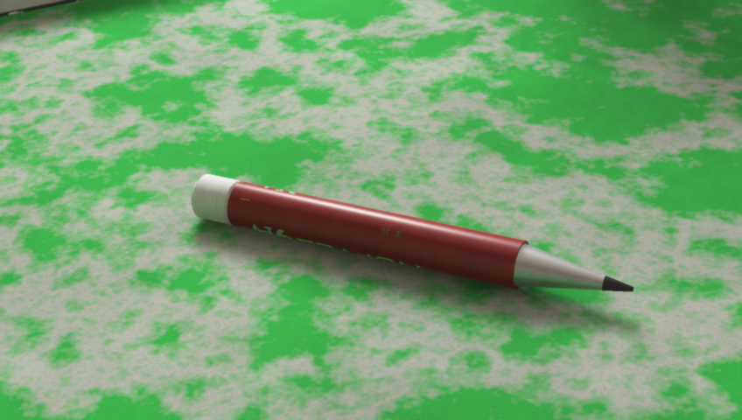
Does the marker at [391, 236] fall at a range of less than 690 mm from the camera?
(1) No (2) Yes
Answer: 2
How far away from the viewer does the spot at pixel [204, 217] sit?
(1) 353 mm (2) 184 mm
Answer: 1
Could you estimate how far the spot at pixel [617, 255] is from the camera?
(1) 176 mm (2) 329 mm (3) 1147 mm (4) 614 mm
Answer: 2
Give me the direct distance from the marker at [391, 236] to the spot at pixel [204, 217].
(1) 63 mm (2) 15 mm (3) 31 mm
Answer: 1
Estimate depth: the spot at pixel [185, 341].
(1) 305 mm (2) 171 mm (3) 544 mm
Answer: 1
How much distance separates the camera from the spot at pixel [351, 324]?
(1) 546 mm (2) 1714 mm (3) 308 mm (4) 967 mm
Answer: 3
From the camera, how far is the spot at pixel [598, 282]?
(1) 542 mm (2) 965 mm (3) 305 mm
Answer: 3
